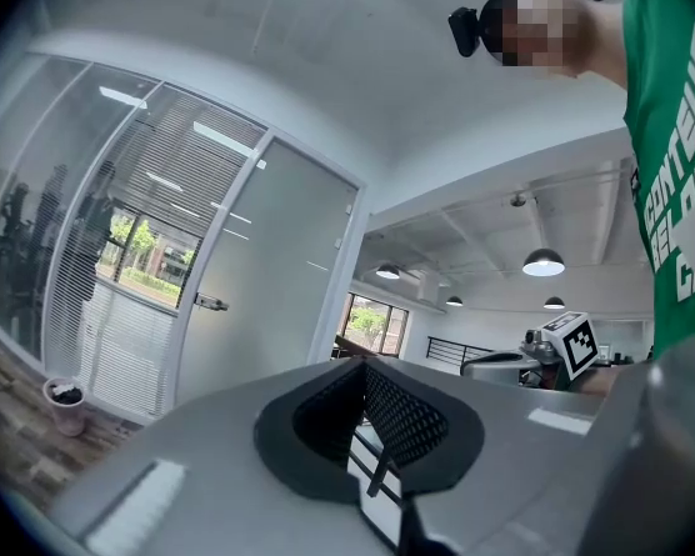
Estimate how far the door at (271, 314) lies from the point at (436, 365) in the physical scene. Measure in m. Close to 6.76 m.
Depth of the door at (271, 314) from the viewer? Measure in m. Approximately 1.28 m.
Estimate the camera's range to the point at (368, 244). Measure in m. That's 4.90 m.
